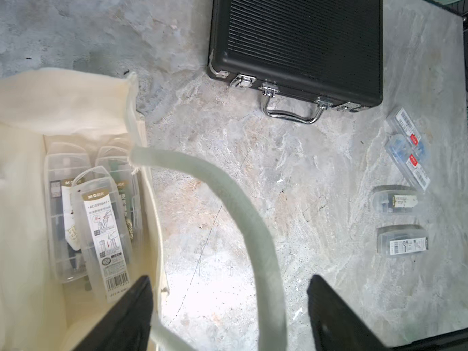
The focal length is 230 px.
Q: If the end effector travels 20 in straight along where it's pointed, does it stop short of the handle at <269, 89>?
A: No.
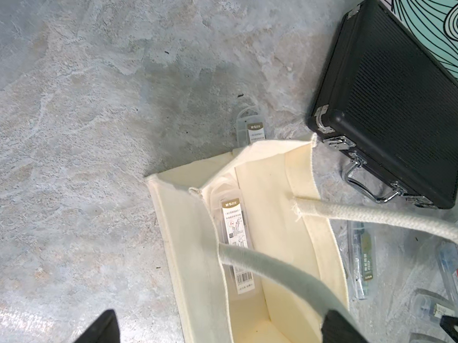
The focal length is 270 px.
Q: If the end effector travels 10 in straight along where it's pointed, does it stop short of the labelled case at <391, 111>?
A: Yes.
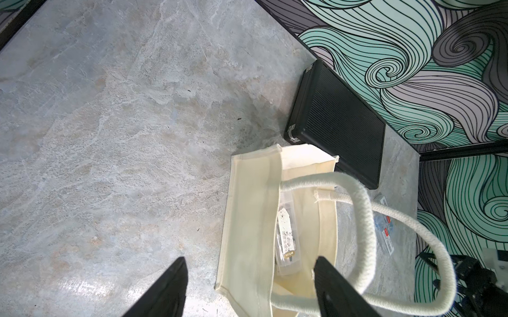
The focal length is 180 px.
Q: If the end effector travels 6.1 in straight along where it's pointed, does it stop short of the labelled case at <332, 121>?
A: Yes.
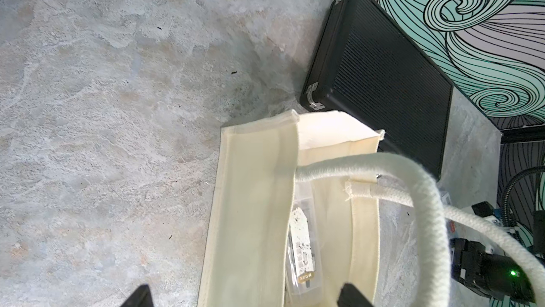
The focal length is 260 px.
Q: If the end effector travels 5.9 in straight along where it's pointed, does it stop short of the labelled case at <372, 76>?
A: Yes.
